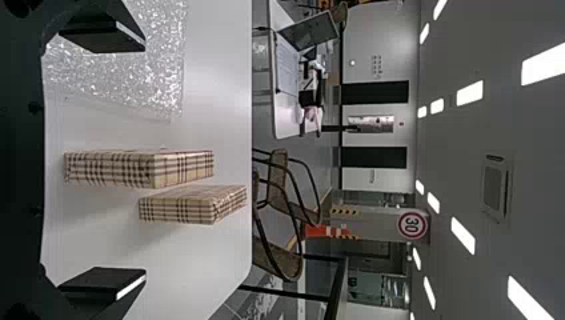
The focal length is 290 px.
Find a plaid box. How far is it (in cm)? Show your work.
Pixel: (140, 167)
Edge pixels: (138, 187), (139, 151)
Apparent size = sqrt((139 - 138)**2 + (187 - 151)**2) = 36 px
Physical size ~ 3.1 cm
Distance from the camera = focal length * physical size / apparent size = 290 * 3.1 / 36 = 25.0 cm
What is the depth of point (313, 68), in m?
1.592
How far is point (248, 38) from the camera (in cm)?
69.0
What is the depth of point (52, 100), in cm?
26.4
